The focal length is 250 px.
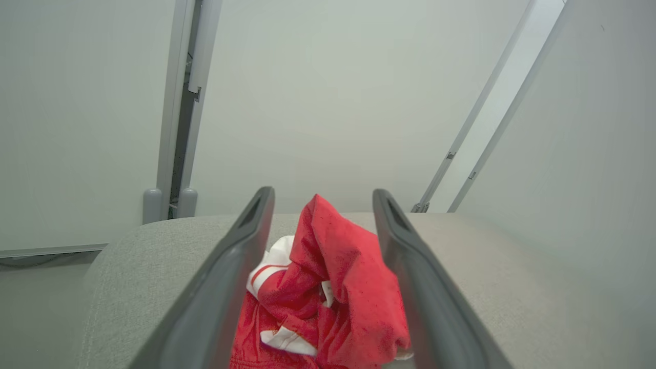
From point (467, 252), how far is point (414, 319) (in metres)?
0.556

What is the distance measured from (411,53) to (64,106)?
2.809 ft

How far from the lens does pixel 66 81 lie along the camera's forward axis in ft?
1.378

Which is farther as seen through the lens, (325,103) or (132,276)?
(325,103)

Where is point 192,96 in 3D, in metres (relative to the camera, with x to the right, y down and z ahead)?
(-0.291, -0.191, 0.541)

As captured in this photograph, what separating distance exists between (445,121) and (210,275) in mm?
1135

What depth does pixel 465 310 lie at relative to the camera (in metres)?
0.060

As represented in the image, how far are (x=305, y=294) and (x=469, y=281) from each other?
14.07 inches

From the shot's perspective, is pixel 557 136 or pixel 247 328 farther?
pixel 557 136

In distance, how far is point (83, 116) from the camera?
0.458 meters

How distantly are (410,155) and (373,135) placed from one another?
0.254m

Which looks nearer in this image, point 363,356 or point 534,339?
point 363,356

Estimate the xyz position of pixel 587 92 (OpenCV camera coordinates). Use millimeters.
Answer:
(767, -266, 687)

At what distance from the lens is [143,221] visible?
2.031 ft

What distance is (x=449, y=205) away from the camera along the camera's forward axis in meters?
1.104

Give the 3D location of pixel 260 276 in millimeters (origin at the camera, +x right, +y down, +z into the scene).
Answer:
(-59, 84, 223)

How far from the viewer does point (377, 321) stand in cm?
15.8

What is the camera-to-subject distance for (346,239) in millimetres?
199

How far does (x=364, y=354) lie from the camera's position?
154 millimetres

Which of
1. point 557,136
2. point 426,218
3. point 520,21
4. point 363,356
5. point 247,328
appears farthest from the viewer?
point 520,21

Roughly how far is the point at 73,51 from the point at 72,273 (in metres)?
0.517

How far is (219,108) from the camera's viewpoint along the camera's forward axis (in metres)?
0.578

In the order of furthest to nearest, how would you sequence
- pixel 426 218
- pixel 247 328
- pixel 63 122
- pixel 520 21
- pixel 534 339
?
1. pixel 520 21
2. pixel 426 218
3. pixel 63 122
4. pixel 534 339
5. pixel 247 328
